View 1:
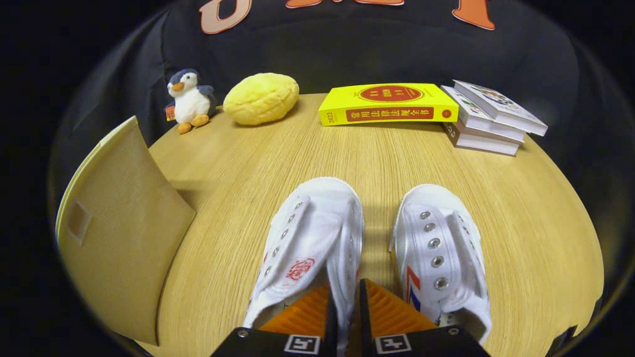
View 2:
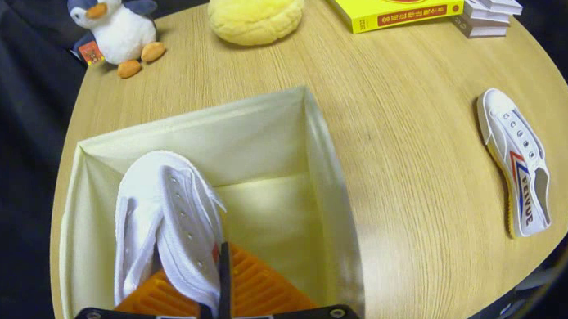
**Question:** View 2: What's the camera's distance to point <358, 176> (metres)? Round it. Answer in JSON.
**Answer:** {"value_m": 0.32}

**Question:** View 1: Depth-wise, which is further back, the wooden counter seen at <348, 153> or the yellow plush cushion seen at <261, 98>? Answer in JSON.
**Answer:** {"value": "yellow plush cushion"}

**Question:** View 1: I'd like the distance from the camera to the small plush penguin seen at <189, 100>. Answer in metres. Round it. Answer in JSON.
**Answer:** {"value_m": 0.47}

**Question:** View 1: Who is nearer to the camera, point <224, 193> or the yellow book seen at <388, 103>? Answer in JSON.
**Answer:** {"value": "point <224, 193>"}

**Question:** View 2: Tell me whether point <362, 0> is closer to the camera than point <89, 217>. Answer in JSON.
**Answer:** {"value": false}

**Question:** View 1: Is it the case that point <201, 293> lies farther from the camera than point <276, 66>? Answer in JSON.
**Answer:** {"value": false}

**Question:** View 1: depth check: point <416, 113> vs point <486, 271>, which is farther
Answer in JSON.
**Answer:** {"value": "point <416, 113>"}

